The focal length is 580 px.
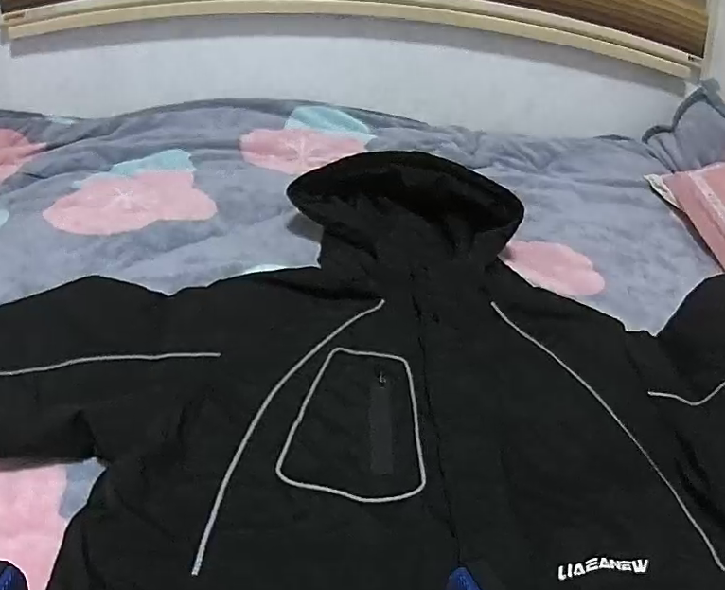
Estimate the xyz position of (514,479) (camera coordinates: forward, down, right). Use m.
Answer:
(0.423, 0.134, 0.119)

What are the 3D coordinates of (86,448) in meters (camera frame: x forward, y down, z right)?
(0.382, 0.108, -0.199)

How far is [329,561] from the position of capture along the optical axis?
13.20 inches

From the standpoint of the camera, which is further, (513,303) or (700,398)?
(513,303)

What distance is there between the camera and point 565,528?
0.38 m

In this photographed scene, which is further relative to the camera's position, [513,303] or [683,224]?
[683,224]

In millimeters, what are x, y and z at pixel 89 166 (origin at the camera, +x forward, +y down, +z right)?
(899, -232, -443)

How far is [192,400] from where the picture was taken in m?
0.43

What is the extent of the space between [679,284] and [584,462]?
0.45 m

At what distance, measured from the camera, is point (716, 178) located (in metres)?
0.90

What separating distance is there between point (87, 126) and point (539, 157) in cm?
83.8

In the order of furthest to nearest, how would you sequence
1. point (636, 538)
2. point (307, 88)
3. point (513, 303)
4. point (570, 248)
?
point (307, 88) → point (570, 248) → point (513, 303) → point (636, 538)

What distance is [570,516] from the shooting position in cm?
39.2

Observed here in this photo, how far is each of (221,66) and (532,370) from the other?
0.82 m

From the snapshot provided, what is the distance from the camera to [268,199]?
82.2cm

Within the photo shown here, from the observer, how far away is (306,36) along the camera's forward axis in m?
1.03

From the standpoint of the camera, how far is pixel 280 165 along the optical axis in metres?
0.92

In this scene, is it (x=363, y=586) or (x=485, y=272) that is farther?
(x=485, y=272)

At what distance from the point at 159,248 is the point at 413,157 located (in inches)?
13.12

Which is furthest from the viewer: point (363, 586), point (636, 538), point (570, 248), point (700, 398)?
point (570, 248)

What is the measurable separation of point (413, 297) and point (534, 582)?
33.4 cm

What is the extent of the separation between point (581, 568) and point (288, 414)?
250 millimetres

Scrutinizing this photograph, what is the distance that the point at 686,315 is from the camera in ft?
1.86
